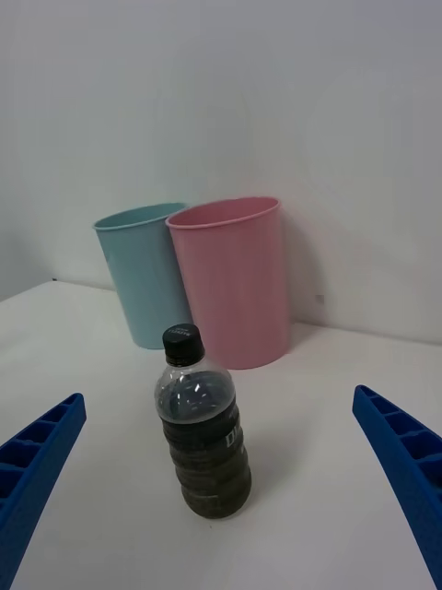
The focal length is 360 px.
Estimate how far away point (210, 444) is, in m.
0.295
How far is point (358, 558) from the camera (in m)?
0.285
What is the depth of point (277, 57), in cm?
47.0
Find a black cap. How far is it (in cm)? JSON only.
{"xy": [183, 342], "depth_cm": 27.8}
